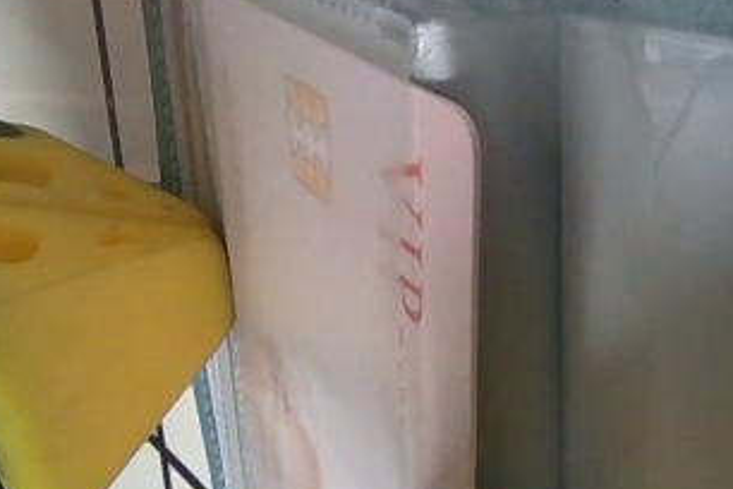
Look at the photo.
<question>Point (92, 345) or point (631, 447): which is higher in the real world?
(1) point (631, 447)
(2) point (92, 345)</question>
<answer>2</answer>
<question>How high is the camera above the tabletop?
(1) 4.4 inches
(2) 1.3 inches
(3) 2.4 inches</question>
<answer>3</answer>
